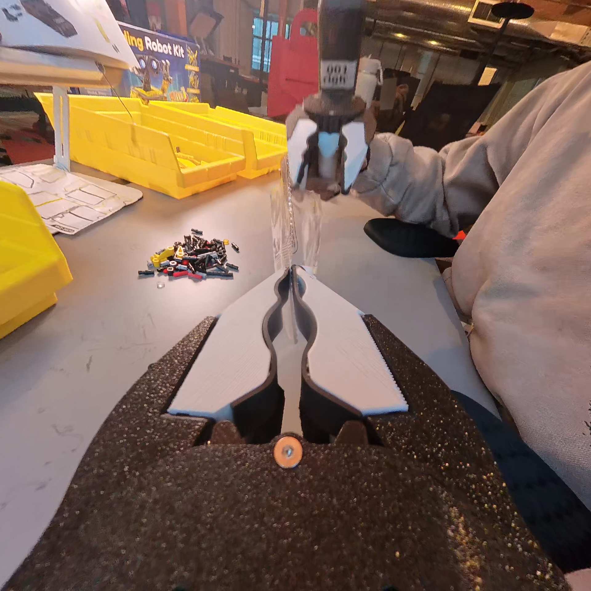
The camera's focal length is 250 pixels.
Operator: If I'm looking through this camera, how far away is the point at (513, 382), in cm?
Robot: 22.0 centimetres
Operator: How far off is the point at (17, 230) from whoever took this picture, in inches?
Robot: 7.7 inches
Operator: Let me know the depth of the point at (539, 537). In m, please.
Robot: 0.144 metres
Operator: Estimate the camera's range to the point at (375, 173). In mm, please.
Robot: 388 millimetres
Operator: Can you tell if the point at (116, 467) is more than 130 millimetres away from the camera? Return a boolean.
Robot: False
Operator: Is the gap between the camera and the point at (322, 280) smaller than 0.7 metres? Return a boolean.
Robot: True
